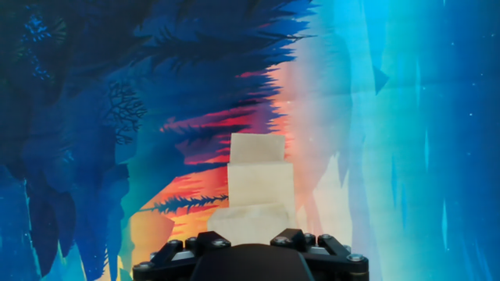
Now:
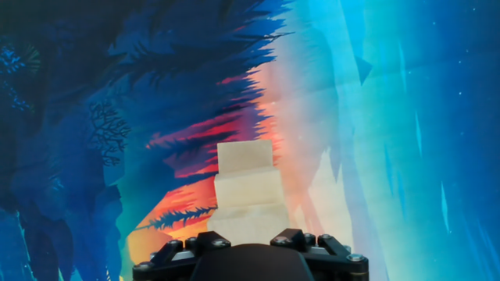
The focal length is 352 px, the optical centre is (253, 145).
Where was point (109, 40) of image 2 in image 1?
[136, 22]
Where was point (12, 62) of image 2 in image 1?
[39, 31]
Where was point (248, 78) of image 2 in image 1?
[267, 75]
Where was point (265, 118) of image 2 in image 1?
[279, 116]
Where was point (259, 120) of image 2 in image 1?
[273, 117]
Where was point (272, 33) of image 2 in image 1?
[295, 34]
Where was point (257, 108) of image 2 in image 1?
[272, 105]
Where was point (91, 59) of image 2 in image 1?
[116, 38]
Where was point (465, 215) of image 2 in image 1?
[463, 233]
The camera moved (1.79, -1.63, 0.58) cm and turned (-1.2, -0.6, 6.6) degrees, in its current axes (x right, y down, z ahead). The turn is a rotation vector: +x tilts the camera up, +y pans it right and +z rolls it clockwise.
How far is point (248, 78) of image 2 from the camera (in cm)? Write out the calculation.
In image 1: (267, 75)
Lens distortion: small
With the camera's turn undone = (267, 75) rotated by (1.2, 0.6, -6.6) degrees = (262, 66)
Parallax in x = 262 - 248 = 14 px
Pixels from centre = 262 - 253 = 9 px
Depth = (focal length · move right - pixels from centre · move ahead) / parallax = (352 · 1.79 - 9 · 0.58) / 14 = (630.08 - 5.22) / 14 = 624.86 / 14 = 44.6 cm
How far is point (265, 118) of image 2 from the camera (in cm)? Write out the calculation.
In image 1: (279, 116)
Lens distortion: small
With the camera's turn undone = (279, 116) rotated by (1.2, 0.6, -6.6) degrees = (279, 106)
Parallax in x = 279 - 265 = 14 px
Pixels from centre = 279 - 253 = 26 px
Depth = (focal length · move right - pixels from centre · move ahead) / parallax = (352 · 1.79 - 26 · 0.58) / 14 = (630.08 - 15.08) / 14 = 615 / 14 = 43.9 cm
